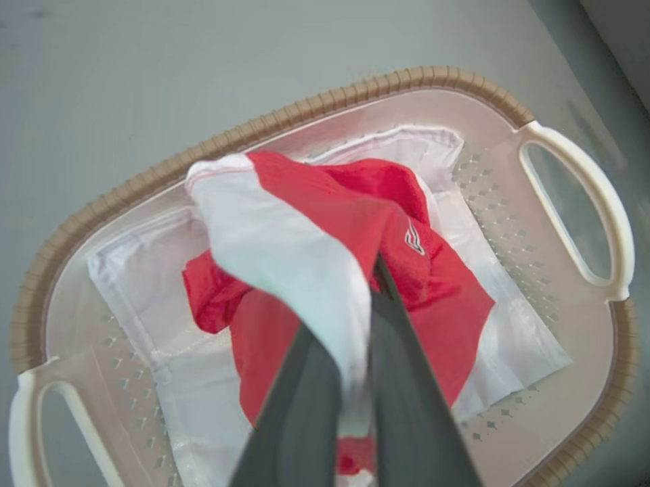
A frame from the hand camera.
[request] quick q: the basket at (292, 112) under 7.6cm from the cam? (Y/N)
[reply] N.
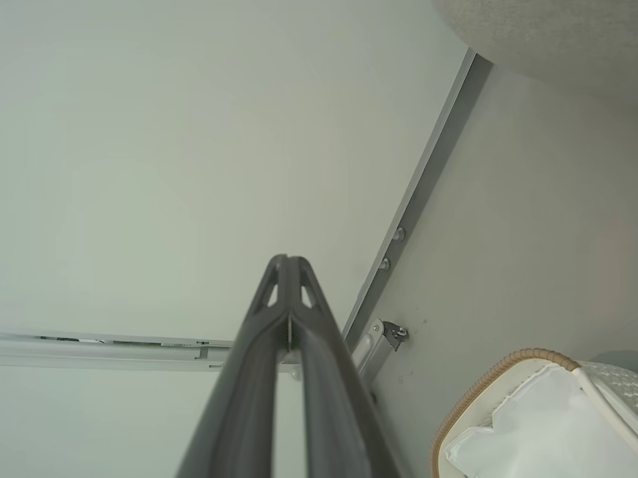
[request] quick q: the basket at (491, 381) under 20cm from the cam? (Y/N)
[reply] N.
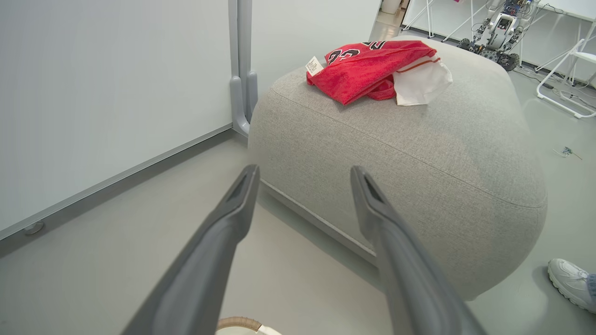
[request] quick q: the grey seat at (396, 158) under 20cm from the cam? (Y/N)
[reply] N.
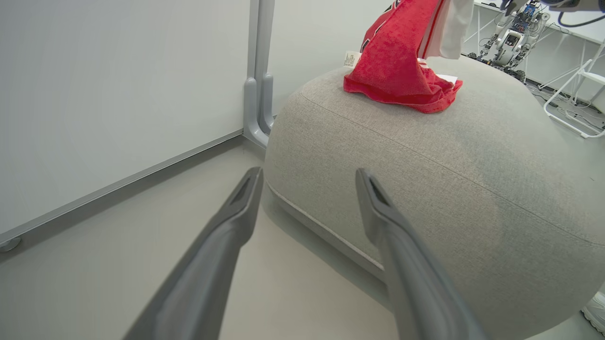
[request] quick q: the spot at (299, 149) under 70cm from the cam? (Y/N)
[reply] Y.
